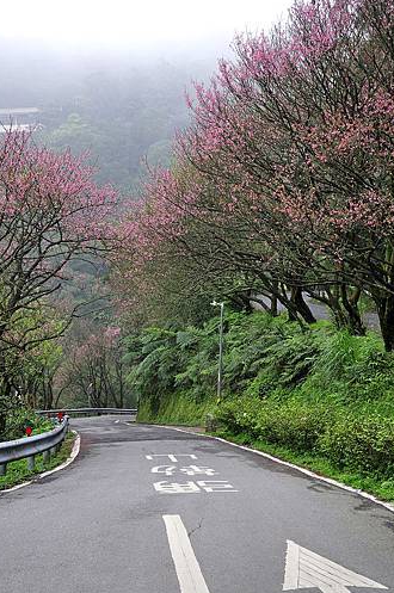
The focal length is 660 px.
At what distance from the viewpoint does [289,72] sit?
15.7 m

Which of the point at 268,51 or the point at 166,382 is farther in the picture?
the point at 166,382

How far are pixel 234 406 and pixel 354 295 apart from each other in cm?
542

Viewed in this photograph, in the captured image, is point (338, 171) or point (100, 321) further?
point (100, 321)

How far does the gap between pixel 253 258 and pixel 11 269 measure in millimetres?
7244

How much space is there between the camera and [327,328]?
23.7 meters

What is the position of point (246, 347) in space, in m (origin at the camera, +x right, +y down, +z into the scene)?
(2.24, 2.32, 29.88)

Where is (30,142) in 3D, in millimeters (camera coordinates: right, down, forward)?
(-4116, -3806, 16243)

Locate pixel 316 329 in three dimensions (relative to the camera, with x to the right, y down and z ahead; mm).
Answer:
(4416, 1231, 24414)

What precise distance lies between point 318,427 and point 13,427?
11256mm

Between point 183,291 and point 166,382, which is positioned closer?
point 183,291

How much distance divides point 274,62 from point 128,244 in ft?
19.4

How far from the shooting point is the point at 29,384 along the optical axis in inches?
1774

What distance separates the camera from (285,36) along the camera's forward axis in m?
16.8

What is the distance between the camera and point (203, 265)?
22956 mm

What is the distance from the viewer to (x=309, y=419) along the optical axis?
47.8ft

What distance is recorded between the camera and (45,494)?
996cm

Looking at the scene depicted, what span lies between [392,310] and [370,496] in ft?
29.4

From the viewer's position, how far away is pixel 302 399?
21013 millimetres

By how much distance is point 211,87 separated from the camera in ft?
59.4

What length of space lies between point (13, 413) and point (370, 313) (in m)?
17.8

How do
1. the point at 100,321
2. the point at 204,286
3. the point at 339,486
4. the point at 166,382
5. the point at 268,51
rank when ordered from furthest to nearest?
the point at 100,321 > the point at 166,382 > the point at 204,286 > the point at 268,51 > the point at 339,486

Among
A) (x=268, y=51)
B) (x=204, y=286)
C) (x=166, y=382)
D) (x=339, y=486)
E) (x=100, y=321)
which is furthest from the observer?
(x=100, y=321)
